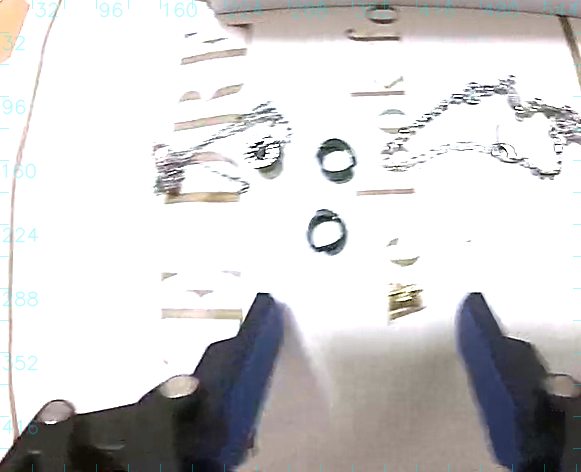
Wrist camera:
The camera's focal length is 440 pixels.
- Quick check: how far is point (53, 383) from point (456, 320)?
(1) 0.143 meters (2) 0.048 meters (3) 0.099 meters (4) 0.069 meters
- (1)
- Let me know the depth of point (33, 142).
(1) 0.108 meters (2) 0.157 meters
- (2)
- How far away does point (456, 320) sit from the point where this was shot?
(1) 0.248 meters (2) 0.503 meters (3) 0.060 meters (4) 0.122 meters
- (4)
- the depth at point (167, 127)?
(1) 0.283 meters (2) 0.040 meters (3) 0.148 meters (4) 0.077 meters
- (3)
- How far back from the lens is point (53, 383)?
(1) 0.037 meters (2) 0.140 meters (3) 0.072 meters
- (2)
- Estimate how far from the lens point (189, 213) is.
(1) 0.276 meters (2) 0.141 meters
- (2)
